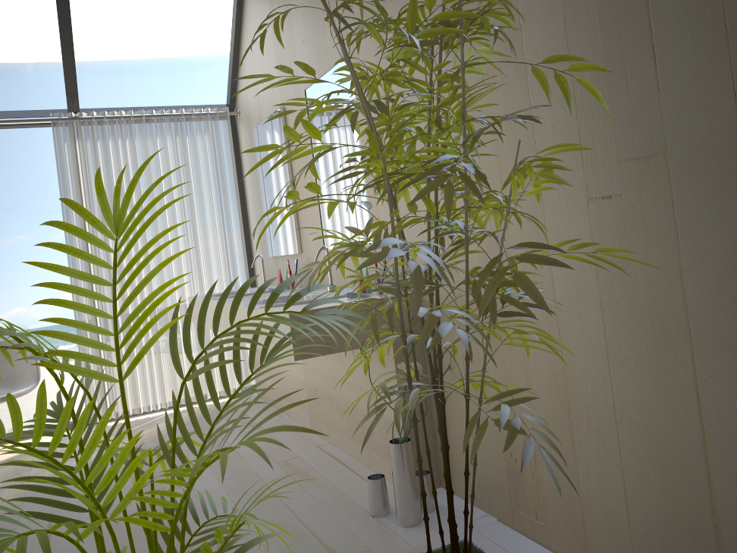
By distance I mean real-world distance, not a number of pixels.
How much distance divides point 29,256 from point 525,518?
1367 centimetres

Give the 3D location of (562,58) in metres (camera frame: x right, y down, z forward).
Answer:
(0.35, -0.39, 1.19)

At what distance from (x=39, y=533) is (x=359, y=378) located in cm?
209

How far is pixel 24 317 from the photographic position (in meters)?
13.6

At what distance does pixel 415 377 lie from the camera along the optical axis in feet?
5.00

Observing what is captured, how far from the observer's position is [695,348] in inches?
58.6

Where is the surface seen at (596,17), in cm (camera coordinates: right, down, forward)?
(56, -63, 160)

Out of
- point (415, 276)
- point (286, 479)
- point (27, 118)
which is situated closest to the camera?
point (415, 276)

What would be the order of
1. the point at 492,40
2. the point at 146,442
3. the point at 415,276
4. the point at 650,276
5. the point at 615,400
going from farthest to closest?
the point at 146,442 > the point at 492,40 > the point at 615,400 > the point at 650,276 > the point at 415,276

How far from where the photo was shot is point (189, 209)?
4.79 metres

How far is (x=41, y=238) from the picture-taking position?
1372 cm

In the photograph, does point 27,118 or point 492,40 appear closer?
point 492,40

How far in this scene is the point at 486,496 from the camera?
240 centimetres

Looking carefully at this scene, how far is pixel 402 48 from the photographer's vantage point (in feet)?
3.99

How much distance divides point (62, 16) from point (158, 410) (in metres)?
2.67

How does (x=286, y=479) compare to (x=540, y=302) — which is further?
(x=286, y=479)

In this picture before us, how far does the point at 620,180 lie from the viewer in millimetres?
1610

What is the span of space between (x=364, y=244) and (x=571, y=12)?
0.87 meters

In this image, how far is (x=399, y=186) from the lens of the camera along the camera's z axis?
5.47 ft

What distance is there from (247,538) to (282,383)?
1.77 metres

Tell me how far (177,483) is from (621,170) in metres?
1.20

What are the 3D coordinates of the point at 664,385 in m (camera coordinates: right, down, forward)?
(0.69, 0.25, 1.59)

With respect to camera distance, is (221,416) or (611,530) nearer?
(221,416)
